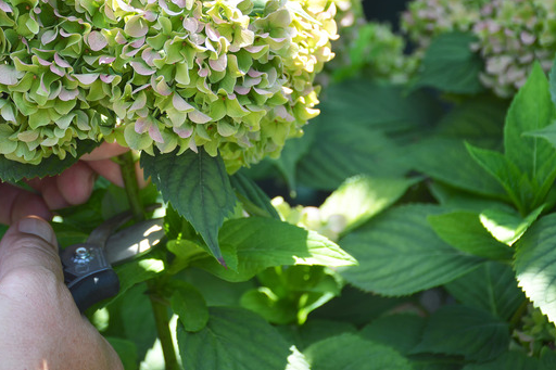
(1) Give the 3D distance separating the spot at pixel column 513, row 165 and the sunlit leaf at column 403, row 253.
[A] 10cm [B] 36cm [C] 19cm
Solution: A
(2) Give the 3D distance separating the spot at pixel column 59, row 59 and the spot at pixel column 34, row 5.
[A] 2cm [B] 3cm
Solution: B
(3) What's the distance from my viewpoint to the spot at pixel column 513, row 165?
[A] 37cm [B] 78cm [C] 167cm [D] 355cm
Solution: B
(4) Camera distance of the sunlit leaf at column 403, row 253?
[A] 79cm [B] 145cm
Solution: A
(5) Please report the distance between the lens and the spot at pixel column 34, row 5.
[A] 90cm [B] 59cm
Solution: B
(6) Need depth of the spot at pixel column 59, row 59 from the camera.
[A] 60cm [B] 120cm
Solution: A
